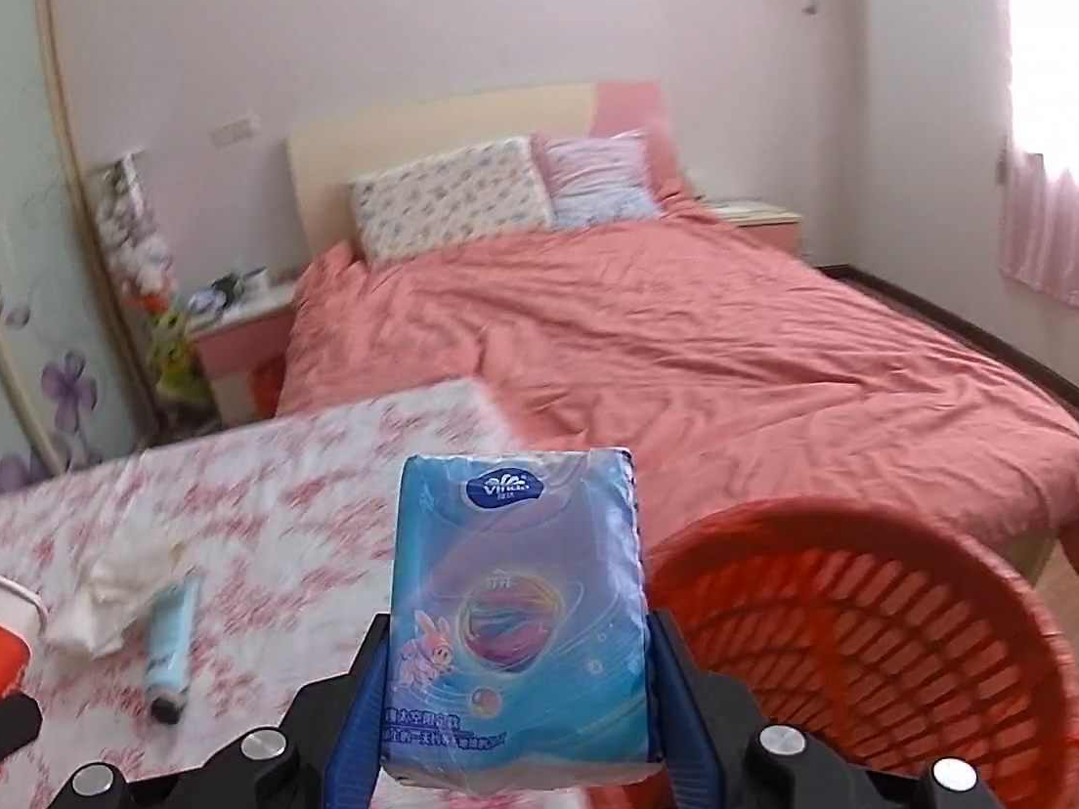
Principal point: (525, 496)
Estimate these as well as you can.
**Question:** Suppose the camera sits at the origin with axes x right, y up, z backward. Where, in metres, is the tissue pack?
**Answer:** (-0.001, -0.023, -0.106)

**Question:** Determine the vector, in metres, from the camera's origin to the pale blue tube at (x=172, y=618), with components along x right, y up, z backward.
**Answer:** (-0.202, -0.080, -0.296)

